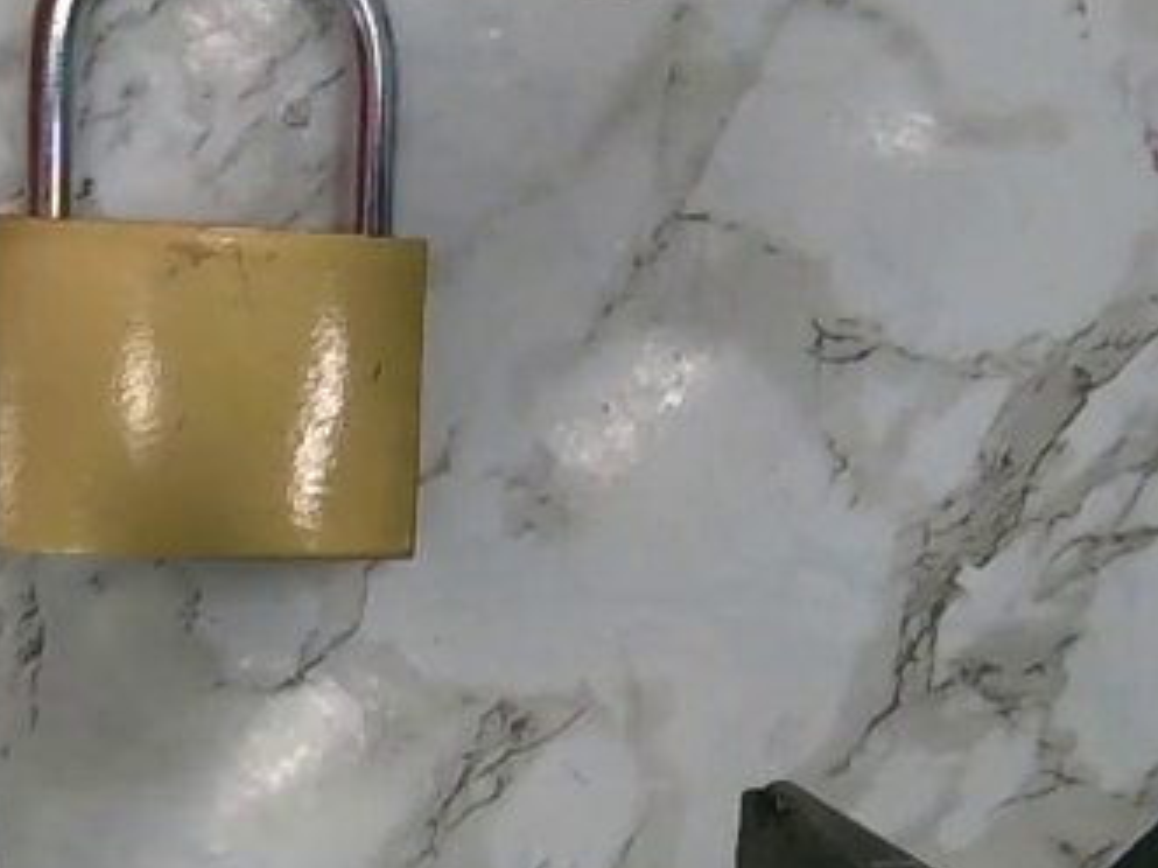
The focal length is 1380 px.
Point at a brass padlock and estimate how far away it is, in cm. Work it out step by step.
Position in the image: (201, 383)
Edges: (8, 217), (390, 217)
Size in the image = 390 - 8 = 382 px
True size ~ 5.8 cm
Distance = focal length * true size / size in the image = 1380 * 5.8 / 382 = 21.0 cm
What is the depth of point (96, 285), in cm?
20.0
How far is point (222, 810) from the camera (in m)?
0.239
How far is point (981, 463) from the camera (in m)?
0.252
